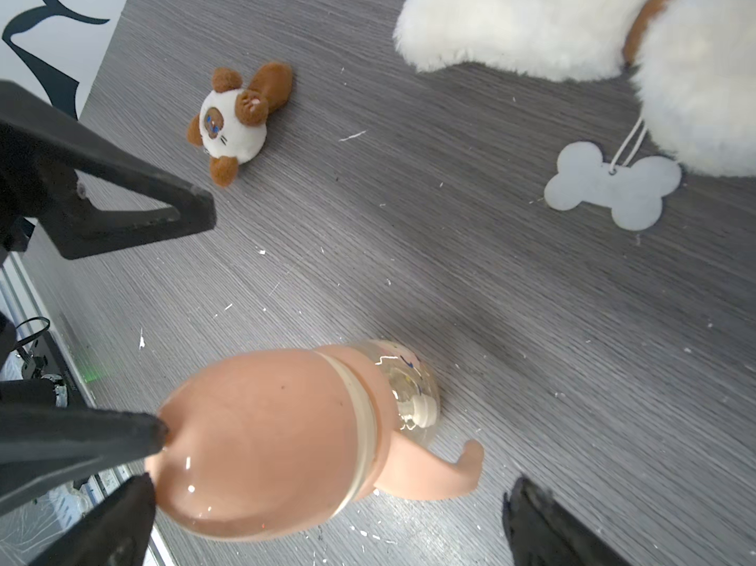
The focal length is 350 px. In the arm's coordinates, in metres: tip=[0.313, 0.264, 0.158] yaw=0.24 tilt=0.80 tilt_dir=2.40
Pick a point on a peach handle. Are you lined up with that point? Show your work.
Peach handle: pixel (417, 476)
Where the gripper would land if lowered vertically: (408, 450)
Offset right in the picture ≈ 0.002 m
Offset up in the picture ≈ -0.009 m
Picture right, in the arm's axes = (cos(yaw), sin(yaw)) = (cos(0.24), sin(0.24)) = (0.971, 0.238)
Picture up, in the arm's axes = (-sin(yaw), cos(yaw)) = (-0.238, 0.971)
Move = offset right * picture right + offset up * picture up = 0.002 * (0.971, 0.238) + (-0.009) * (-0.238, 0.971) = (0.004, -0.008) m
Goal = tip + move = (0.313, 0.264) + (0.004, -0.008) = (0.317, 0.256) m
Length of the move = sqrt(0.004^2 + (-0.008)^2) = 0.009 m
Lined up (within 0.02 m)? 0.009 < 0.02, so yes
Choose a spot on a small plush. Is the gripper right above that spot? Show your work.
Small plush: pixel (228, 127)
Where the gripper would land if lowered vertically: (408, 450)
Offset right in the picture ≈ -0.167 m
Offset up in the picture ≈ 0.210 m
Picture right, in the arm's axes = (cos(yaw), sin(yaw)) = (cos(0.24), sin(0.24)) = (0.971, 0.238)
Picture up, in the arm's axes = (-sin(yaw), cos(yaw)) = (-0.238, 0.971)
Move = offset right * picture right + offset up * picture up = -0.167 * (0.971, 0.238) + 0.210 * (-0.238, 0.971) = (-0.212, 0.164) m
Goal = tip + move = (0.313, 0.264) + (-0.212, 0.164) = (0.101, 0.428) m
Length of the move = sqrt((-0.212)^2 + 0.164^2) = 0.268 m
Lined up (within 0.02 m)? 0.268 >= 0.02, so no
